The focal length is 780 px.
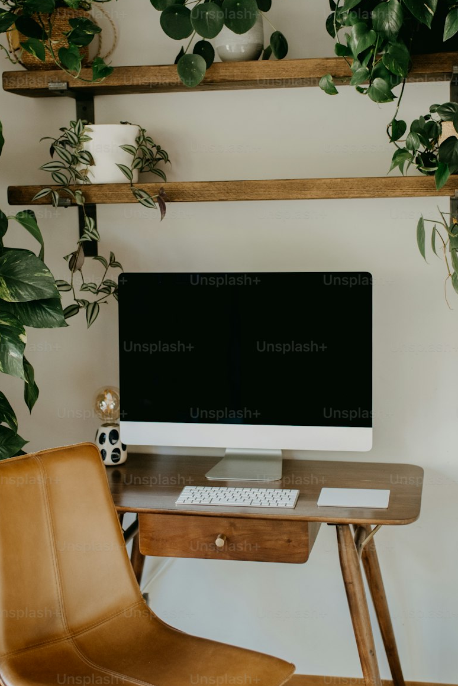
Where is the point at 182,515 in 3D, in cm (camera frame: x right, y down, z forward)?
(-11, 42, 189)

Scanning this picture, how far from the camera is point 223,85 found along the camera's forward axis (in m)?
2.24

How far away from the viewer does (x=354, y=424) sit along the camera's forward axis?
6.71 ft

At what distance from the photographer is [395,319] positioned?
2.27 meters

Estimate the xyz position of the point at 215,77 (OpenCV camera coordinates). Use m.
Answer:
(-0.03, -0.71, 2.12)

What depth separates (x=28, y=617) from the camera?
1.67 metres

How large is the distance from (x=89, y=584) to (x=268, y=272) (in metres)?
0.91

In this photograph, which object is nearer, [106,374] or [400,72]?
[400,72]

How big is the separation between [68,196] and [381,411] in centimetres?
110

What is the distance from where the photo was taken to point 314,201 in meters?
2.29

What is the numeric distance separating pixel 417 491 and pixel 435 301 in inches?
22.6

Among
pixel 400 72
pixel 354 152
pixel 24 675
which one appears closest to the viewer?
pixel 24 675

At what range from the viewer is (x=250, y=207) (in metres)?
2.33

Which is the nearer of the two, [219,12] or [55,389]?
[219,12]

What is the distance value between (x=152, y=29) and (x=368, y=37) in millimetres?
748

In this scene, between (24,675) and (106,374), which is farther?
(106,374)

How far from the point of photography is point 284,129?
2.30m

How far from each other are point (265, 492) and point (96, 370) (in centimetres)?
81

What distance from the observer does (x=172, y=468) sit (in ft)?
7.40

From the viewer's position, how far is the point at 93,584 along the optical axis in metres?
1.80

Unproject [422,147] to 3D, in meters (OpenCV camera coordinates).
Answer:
(0.52, -0.53, 2.11)

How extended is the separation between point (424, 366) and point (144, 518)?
928mm

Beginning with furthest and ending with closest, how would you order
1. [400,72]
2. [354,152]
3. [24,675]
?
[354,152] → [400,72] → [24,675]
